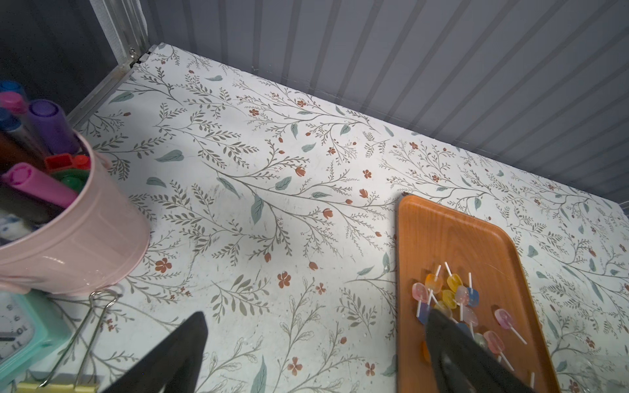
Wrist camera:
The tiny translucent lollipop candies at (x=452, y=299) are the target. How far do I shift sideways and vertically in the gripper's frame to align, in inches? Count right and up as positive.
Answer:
7.2, -6.2
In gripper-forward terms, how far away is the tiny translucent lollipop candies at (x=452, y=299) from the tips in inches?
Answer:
5.5
